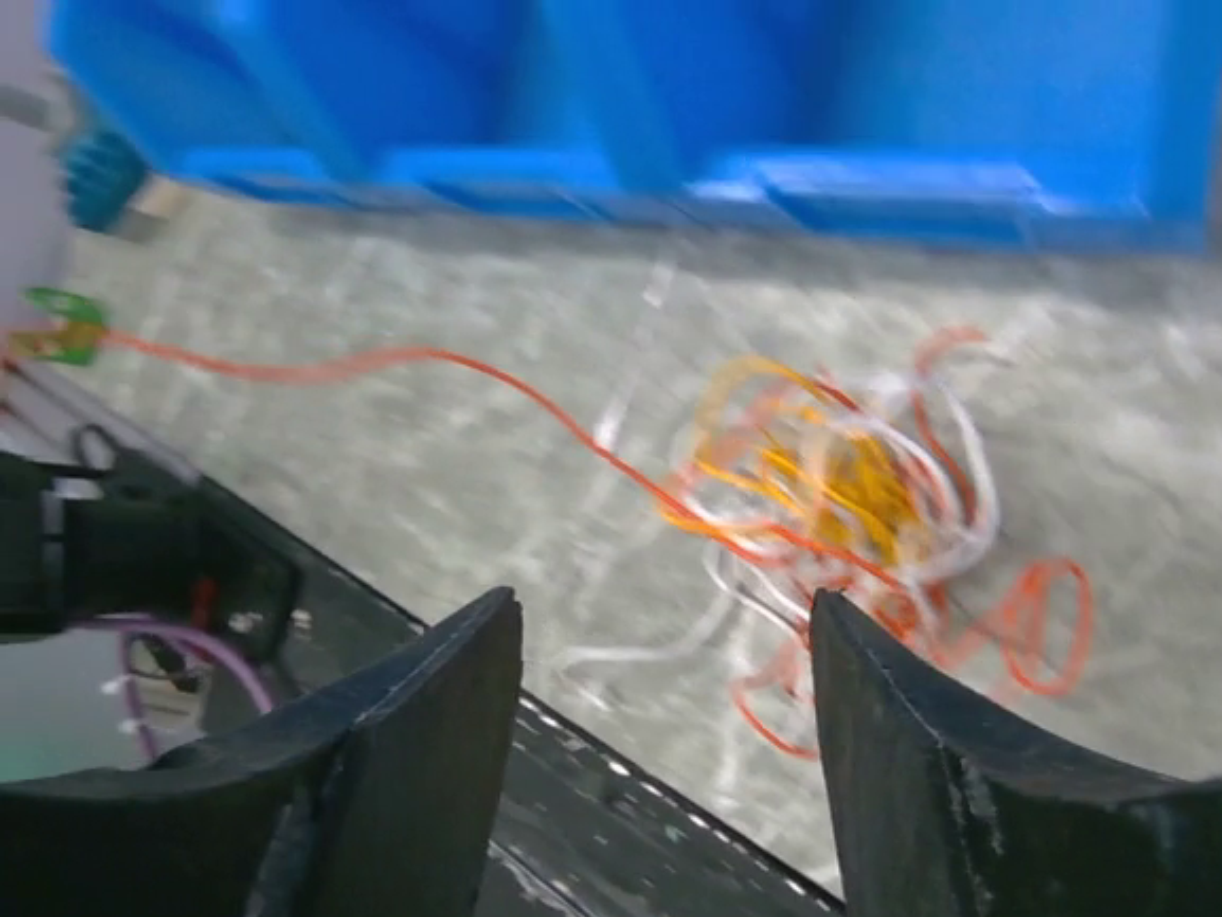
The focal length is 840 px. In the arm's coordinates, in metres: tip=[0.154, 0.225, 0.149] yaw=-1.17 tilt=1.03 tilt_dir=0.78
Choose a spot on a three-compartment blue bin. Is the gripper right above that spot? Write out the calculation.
Three-compartment blue bin: pixel (939, 121)
Going straight down, the gripper lands at: (903, 581)
Error right in the picture ≈ 0.011 m
Error up in the picture ≈ 0.149 m
Picture right, in the arm's axes = (cos(yaw), sin(yaw)) = (cos(-1.17), sin(-1.17)) = (0.390, -0.921)
Picture up, in the arm's axes = (-sin(yaw), cos(yaw)) = (0.921, 0.390)
Move = error right * picture right + error up * picture up = 0.011 * (0.390, -0.921) + 0.149 * (0.921, 0.390) = (0.142, 0.048) m
Target = tip + move = (0.154, 0.225) + (0.142, 0.048) = (0.296, 0.273) m
Length of the move = sqrt(0.142^2 + 0.048^2) = 0.150 m
Lined up (within 0.02 m)? 0.150 >= 0.02, so no
